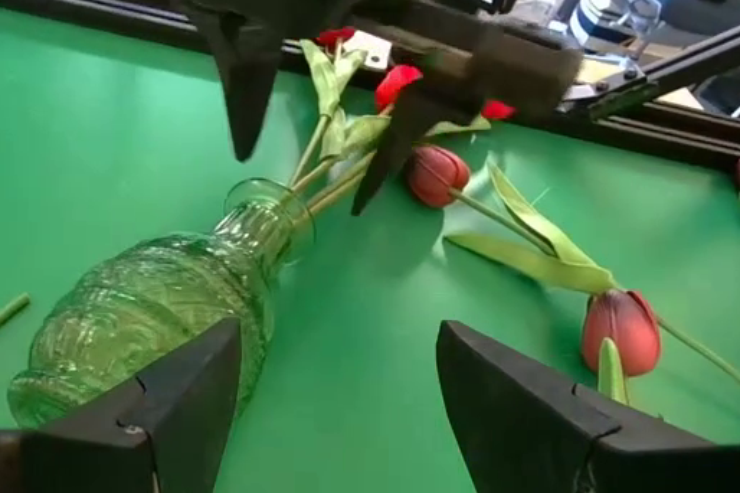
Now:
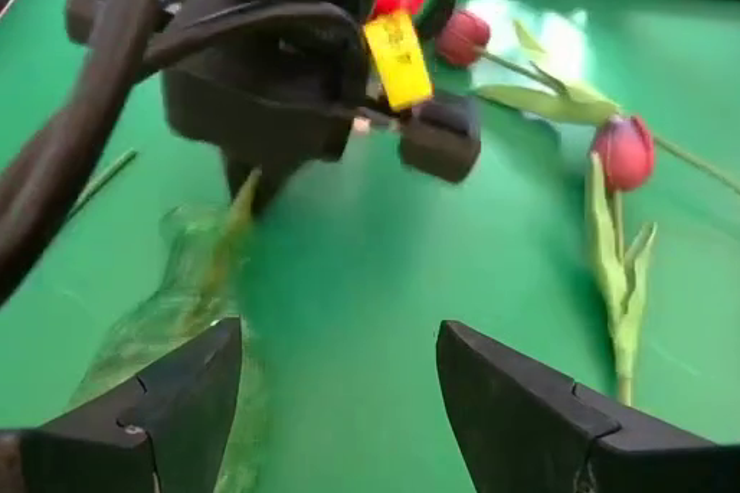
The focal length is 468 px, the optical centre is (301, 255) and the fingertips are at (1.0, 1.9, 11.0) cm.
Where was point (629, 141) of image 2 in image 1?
[635, 322]
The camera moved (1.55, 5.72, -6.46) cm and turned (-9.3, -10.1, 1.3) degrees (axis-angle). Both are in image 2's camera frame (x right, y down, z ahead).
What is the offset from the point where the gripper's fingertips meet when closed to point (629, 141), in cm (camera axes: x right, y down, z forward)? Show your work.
Same point in image 1: (635, 322)
Lens distortion: small
Corrected for the turn = (635, 322) rotated by (9.3, 10.1, -1.3) degrees = (776, 240)
Parallax in x = 776 - 629 = 147 px
Pixels from centre = 776 - 301 = 475 px
Depth = (focal length * move right - pixels from centre * move ahead) / parallax = (468 * 1.55 - 475 * (-6.46)) / 147 = (725.4 - (-3068.5)) / 147 = 3793.9 / 147 = 25.8 cm
Right of the camera ≈ 18.4 cm
Down from the camera ≈ -6.4 cm
From the fingertips = (right, down, depth) - fingertips = (18.4, -6.4, 25.8) - (1.0, 1.9, 11.0) = (17.4, -8.3, 14.8) cm
Between the fingers? no
